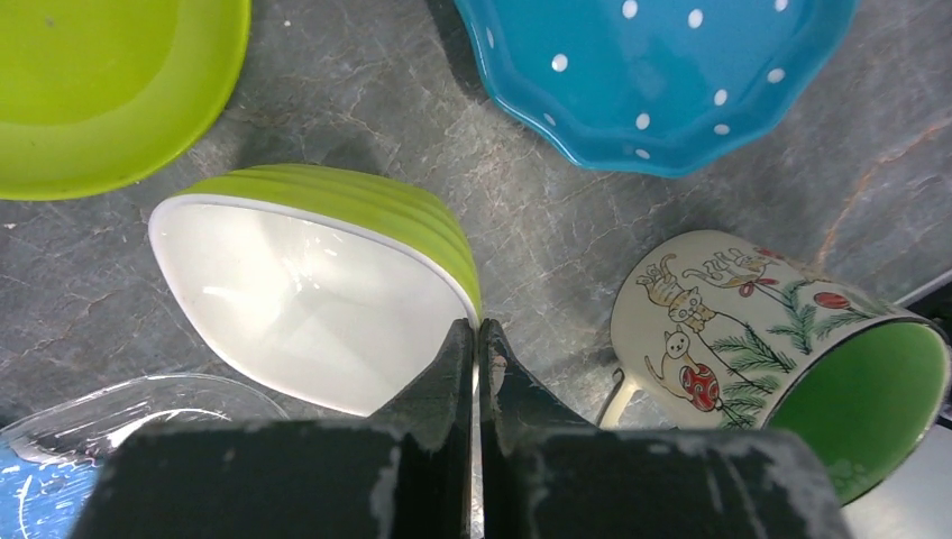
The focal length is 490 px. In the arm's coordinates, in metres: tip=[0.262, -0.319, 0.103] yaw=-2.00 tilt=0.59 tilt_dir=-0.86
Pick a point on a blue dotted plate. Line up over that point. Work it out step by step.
Blue dotted plate: pixel (649, 83)
Spot straight below the gripper: (427, 245)
Gap right in the picture ≈ 0.102 m
Gap up in the picture ≈ 0.072 m
Picture right, in the arm's axes = (cos(yaw), sin(yaw)) = (cos(-2.00), sin(-2.00)) = (-0.416, -0.909)
Picture up, in the arm's axes = (-sin(yaw), cos(yaw)) = (0.909, -0.416)
Move = gap right × picture right + gap up × picture up = 0.102 × (-0.416, -0.909) + 0.072 × (0.909, -0.416) = (0.023, -0.123) m
Target = tip + move = (0.262, -0.319) + (0.023, -0.123) = (0.285, -0.442) m
Length of the move = √(0.023² + (-0.123)²) = 0.125 m
Lined up before moving (within 0.02 m)? 0.125 ≥ 0.02, so no
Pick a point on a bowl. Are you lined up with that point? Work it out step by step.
Bowl: pixel (316, 257)
Spot straight below the gripper: (427, 245)
Gap right in the picture ≈ -0.048 m
Gap up in the picture ≈ 0.014 m (measured in the arm's xy plane; from this camera angle, the point appears below the landing spot)
Picture right, in the arm's axes = (cos(yaw), sin(yaw)) = (cos(-2.00), sin(-2.00)) = (-0.416, -0.909)
Picture up, in the arm's axes = (-sin(yaw), cos(yaw)) = (0.909, -0.416)
Move = gap right × picture right + gap up × picture up = -0.048 × (-0.416, -0.909) + 0.014 × (0.909, -0.416) = (0.033, 0.038) m
Target = tip + move = (0.262, -0.319) + (0.033, 0.038) = (0.295, -0.281) m
Length of the move = √(0.033² + 0.038²) = 0.050 m
Lined up (within 0.02 m)? 0.050 ≥ 0.02, so no
